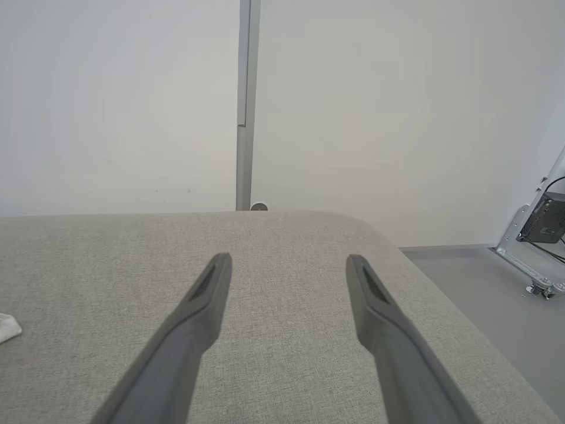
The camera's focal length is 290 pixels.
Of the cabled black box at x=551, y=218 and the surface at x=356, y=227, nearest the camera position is the surface at x=356, y=227.
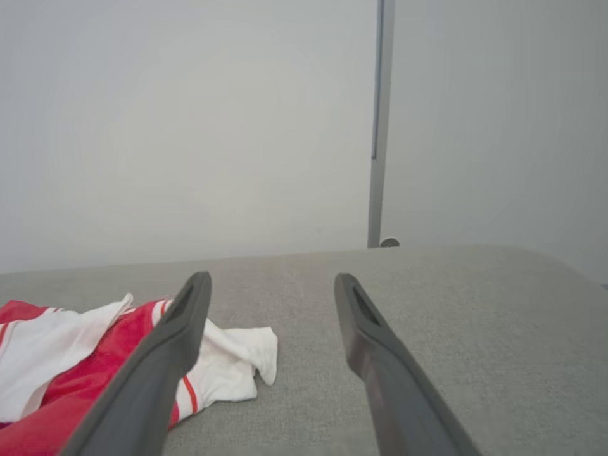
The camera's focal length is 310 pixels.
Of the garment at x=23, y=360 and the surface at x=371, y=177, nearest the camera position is the garment at x=23, y=360.
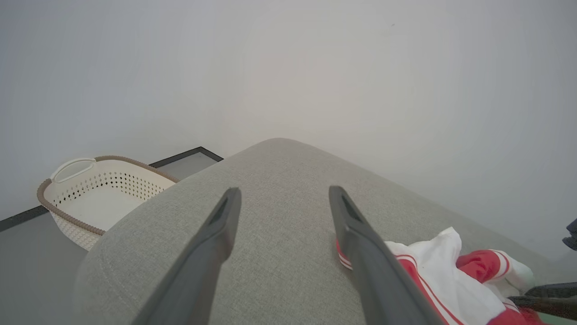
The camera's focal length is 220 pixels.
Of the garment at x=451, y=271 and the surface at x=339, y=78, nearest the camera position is the garment at x=451, y=271.
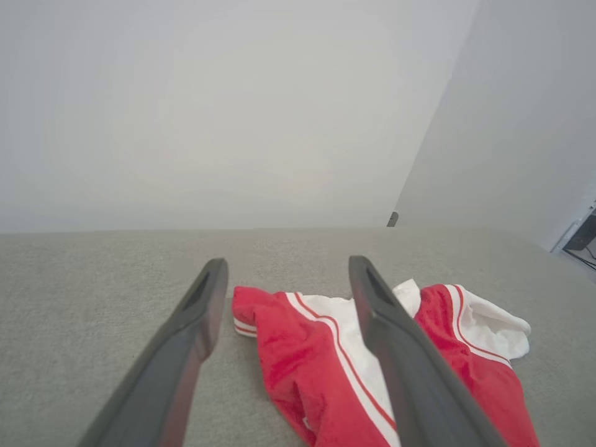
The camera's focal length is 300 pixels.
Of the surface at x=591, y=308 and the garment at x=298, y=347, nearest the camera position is the garment at x=298, y=347.
